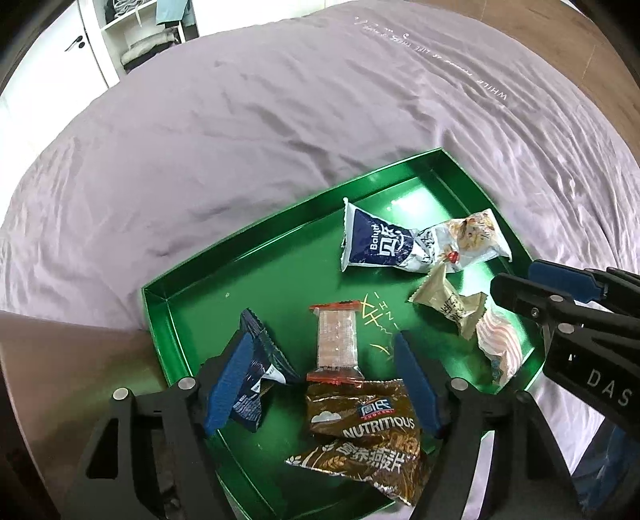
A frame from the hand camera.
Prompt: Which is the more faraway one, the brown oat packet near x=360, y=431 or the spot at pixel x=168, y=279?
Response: From the camera's viewpoint, the farther of the brown oat packet near x=360, y=431 and the spot at pixel x=168, y=279 is the spot at pixel x=168, y=279.

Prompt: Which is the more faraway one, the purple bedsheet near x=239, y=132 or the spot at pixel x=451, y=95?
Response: From the camera's viewpoint, the farther of the purple bedsheet near x=239, y=132 and the spot at pixel x=451, y=95 is the spot at pixel x=451, y=95.

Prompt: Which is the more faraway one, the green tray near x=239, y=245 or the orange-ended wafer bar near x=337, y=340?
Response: From the camera's viewpoint, the farther of the green tray near x=239, y=245 and the orange-ended wafer bar near x=337, y=340 is the green tray.

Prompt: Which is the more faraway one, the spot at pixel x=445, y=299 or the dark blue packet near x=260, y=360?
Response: From the camera's viewpoint, the farther of the spot at pixel x=445, y=299 and the dark blue packet near x=260, y=360 is the spot at pixel x=445, y=299.

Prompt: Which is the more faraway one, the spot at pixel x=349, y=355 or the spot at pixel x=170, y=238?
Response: From the camera's viewpoint, the farther of the spot at pixel x=349, y=355 and the spot at pixel x=170, y=238 is the spot at pixel x=170, y=238.

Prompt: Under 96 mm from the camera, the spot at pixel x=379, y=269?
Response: no

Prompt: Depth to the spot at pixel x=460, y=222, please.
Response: Judging by eye, the spot at pixel x=460, y=222 is 167 mm from the camera.

